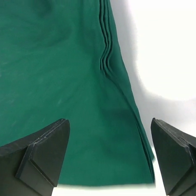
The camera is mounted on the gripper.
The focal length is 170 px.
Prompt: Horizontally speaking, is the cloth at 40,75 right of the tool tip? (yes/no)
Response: No

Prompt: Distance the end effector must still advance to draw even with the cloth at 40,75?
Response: 116 millimetres

